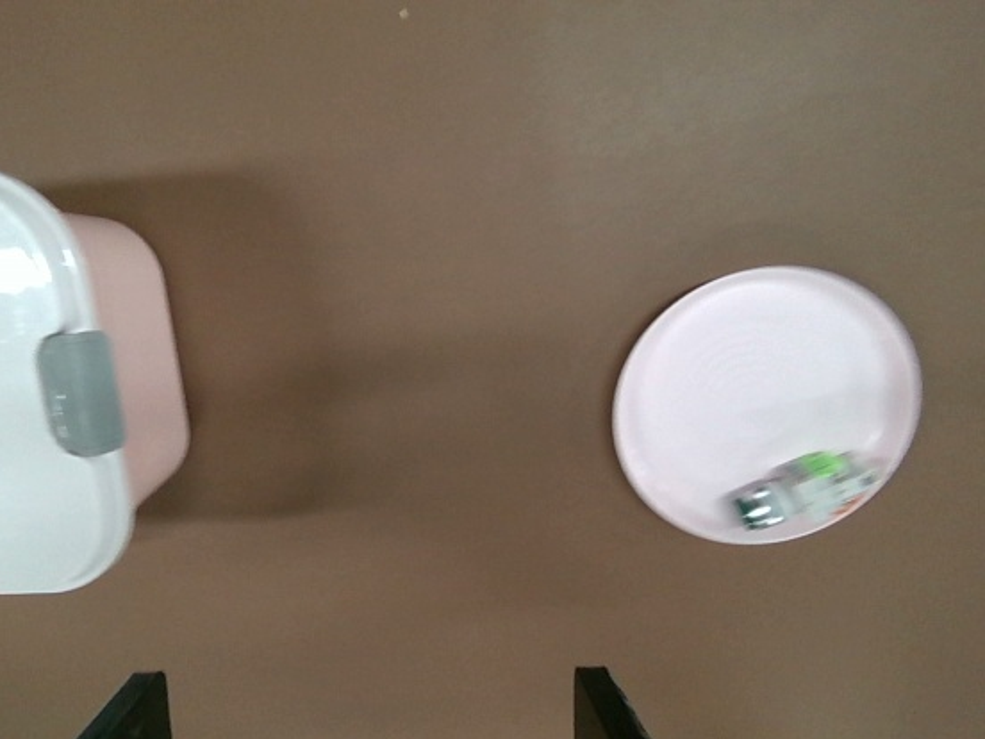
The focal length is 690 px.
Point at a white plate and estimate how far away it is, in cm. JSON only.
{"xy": [777, 365], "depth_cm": 44.8}
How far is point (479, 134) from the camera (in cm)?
44.2
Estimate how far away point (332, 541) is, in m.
0.535
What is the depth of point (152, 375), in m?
0.454
